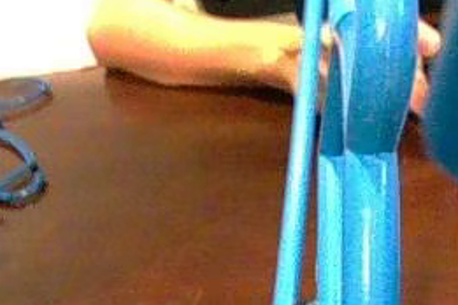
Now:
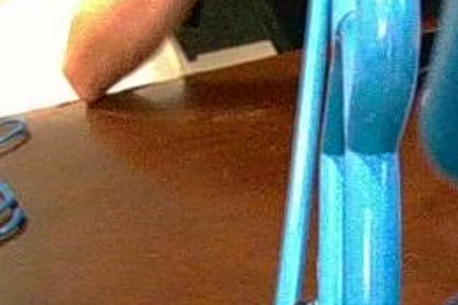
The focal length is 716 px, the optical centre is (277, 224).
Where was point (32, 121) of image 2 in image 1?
[55, 83]
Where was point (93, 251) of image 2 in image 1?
[115, 222]
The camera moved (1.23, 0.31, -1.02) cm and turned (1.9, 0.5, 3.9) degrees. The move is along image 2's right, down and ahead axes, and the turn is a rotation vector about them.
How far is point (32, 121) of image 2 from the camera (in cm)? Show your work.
Same point in image 1: (55, 83)
Lens distortion: small
Corrected for the turn = (55, 83) rotated by (-1.9, -0.5, -3.9) degrees = (41, 123)
Shift in x = 41 - 32 = 9 px, too small to triangulate
Depth by eye ≈ 70.8 cm
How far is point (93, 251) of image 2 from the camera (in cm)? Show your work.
Same point in image 1: (115, 222)
Lens distortion: small
Corrected for the turn = (115, 222) rotated by (-1.9, -0.5, -3.9) degrees = (109, 257)
Shift in x = 109 - 93 = 16 px
Pixels from centre = 109 - 277 = -168 px
Depth = (focal length * move right - pixels from centre * move ahead) / shift = (716 * 1.23 - (-168) * (-1.02)) / 16 = (880.68 - 171.36) / 16 = 709.32 / 16 = 44.3 cm
